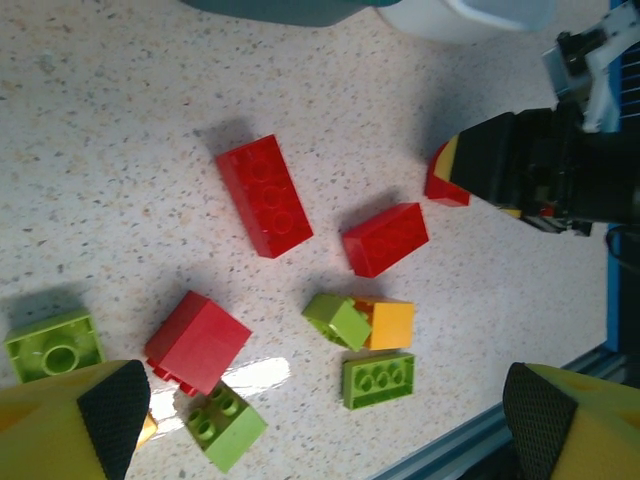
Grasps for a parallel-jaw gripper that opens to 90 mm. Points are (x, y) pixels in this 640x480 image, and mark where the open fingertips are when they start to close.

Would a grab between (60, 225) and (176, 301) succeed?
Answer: No

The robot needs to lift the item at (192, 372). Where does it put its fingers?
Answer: [[142, 304], [237, 363]]

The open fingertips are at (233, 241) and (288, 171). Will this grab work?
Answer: Yes

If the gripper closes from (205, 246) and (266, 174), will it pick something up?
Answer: No

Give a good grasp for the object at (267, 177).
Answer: [[220, 130], [299, 253]]

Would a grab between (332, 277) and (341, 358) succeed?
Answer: Yes

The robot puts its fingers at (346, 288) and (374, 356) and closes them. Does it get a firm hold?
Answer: Yes

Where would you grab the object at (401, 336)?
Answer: [[346, 357], [356, 280]]

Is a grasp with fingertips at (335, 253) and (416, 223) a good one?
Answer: Yes

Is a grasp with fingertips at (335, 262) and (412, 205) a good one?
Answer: Yes

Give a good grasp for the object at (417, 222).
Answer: [[383, 187], [389, 277]]

